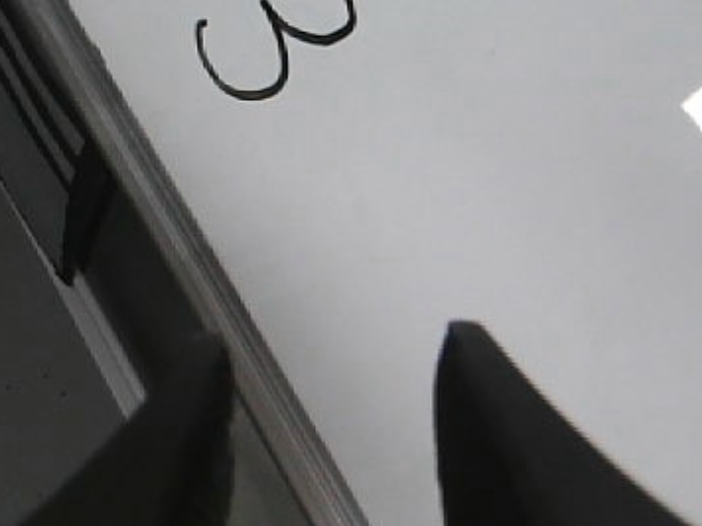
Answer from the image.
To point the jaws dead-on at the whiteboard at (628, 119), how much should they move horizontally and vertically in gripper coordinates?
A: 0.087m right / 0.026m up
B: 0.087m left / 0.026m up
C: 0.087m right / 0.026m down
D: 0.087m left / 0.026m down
C
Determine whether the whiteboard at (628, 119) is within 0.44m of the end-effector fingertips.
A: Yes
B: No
A
